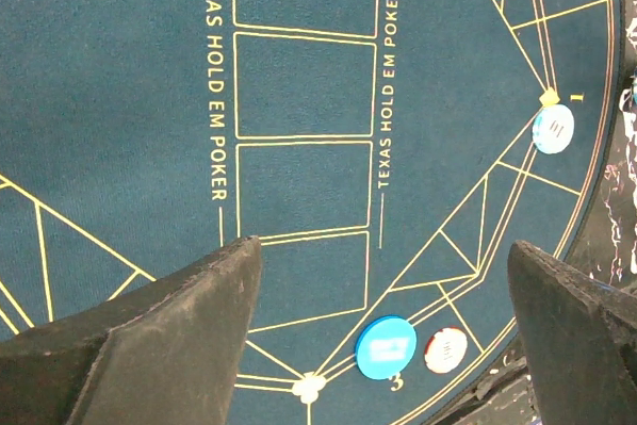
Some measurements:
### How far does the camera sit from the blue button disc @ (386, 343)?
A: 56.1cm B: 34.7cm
B: 34.7cm

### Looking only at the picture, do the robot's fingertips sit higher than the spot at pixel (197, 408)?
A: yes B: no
A: yes

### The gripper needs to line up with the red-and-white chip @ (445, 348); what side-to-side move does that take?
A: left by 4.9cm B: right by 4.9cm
B: right by 4.9cm

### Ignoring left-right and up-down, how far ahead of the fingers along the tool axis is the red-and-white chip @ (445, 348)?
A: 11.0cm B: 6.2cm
B: 6.2cm

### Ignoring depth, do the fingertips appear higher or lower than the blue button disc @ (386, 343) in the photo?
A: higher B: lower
A: higher

